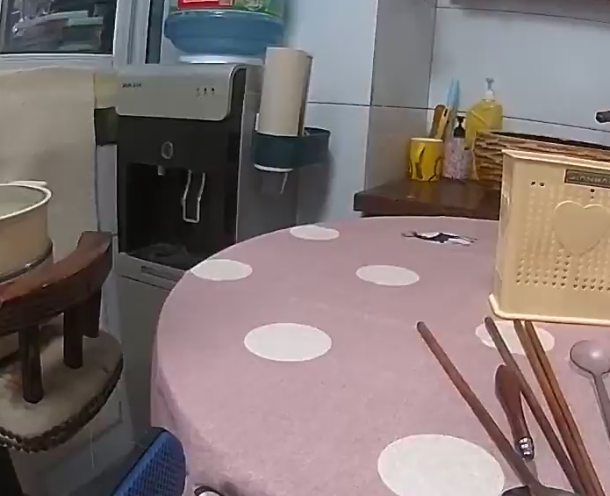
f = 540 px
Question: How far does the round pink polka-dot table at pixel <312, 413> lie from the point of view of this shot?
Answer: 0.327m

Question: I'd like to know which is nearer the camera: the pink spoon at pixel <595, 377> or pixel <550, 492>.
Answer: Pixel <550, 492>

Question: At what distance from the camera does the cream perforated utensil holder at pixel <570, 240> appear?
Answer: 0.445m

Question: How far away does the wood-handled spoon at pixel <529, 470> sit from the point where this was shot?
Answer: 0.255m

